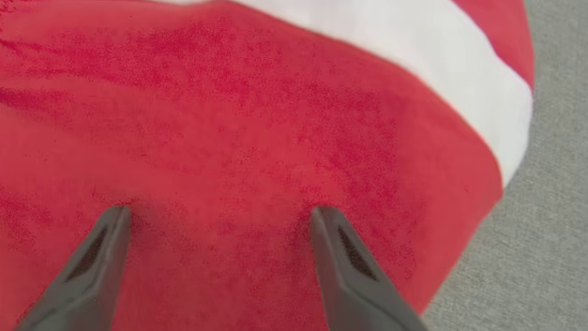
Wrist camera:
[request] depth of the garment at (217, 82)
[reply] Roughly 12.2 cm.
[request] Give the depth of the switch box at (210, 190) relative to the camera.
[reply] I don't see any switch box in this image.
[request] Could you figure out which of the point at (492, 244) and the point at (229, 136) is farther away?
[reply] The point at (492, 244), I'd say.
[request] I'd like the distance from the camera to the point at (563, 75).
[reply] About 25.1 cm.
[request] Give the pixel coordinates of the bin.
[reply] The camera can't see the bin from here.
